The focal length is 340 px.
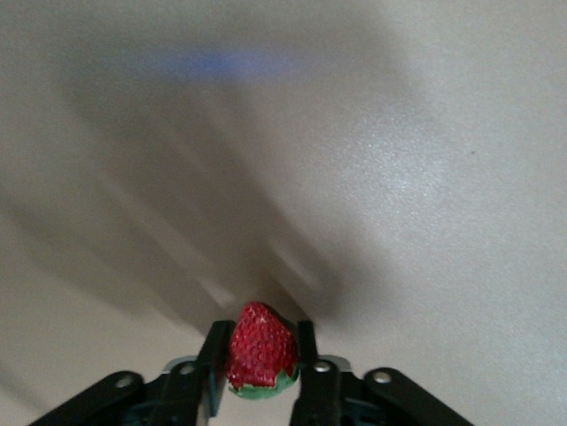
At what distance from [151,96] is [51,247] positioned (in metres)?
0.077

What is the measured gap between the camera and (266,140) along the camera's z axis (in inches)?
4.77

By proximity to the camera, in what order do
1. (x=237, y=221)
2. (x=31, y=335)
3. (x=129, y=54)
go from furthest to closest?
(x=31, y=335)
(x=237, y=221)
(x=129, y=54)

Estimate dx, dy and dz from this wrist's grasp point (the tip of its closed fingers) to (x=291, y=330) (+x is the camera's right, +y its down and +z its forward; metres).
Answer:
(0.013, -0.008, -0.011)

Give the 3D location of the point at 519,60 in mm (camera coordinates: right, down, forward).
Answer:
(75, -49, 109)

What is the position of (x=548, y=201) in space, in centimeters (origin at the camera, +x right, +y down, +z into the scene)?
(9.7, -0.5, 12.5)

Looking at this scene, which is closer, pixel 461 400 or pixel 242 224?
pixel 242 224

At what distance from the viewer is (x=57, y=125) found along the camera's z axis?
0.401 feet

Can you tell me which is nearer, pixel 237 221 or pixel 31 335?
pixel 237 221

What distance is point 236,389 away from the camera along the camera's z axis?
0.129 m

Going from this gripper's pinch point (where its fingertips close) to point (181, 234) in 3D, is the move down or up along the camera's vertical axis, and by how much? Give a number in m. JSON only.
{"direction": "up", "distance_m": 0.052}

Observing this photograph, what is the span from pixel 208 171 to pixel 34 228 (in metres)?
0.077

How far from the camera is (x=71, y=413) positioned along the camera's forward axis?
0.310ft

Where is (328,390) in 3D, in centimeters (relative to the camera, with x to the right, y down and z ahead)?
(1.3, 5.3, 10.2)

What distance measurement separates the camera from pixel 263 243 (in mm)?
137

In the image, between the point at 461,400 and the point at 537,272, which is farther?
the point at 461,400

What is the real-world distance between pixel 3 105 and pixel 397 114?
0.453 ft

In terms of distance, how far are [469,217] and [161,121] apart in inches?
4.65

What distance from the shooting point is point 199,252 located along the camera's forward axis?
0.139 m

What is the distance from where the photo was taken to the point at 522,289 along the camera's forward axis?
0.138 metres

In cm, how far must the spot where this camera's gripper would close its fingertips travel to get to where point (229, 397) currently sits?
3.6

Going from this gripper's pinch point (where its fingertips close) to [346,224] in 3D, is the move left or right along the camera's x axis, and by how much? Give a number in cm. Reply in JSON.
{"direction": "right", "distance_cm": 3.4}

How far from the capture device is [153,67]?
4.49 inches

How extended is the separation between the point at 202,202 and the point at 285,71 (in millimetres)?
56

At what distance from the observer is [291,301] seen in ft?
0.482

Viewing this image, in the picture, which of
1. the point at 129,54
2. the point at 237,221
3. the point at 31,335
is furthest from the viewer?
the point at 31,335

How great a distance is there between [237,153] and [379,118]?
0.167 feet
